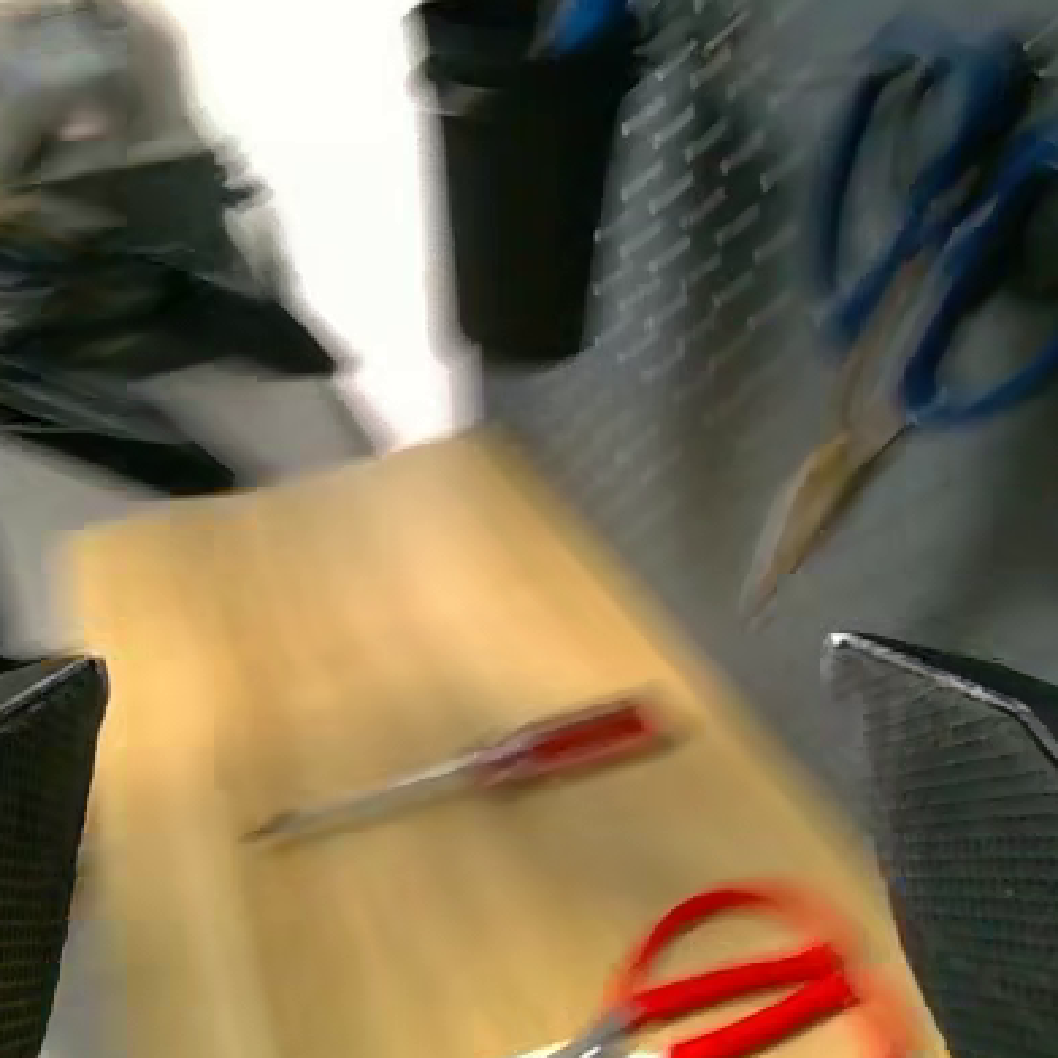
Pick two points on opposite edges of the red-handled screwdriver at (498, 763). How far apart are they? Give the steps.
Physical span ≈ 18.1 cm
Edge pixels: (248, 833), (660, 719)
Apparent span = sqrt((660 - 248)^2 + (833 - 719)^2) = 427 px
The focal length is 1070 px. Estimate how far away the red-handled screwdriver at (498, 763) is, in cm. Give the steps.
Distance from the camera = focal length * physical span / apparent span = 1070 * 18.1 / 427 = 45.4 cm
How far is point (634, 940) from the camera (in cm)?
37.0
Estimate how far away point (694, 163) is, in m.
0.38
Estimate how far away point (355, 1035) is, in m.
0.35
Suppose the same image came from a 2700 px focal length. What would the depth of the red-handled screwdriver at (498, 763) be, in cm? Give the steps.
Distance from the camera = focal length * physical span / apparent span = 2700 * 18.1 / 427 = 114.4 cm
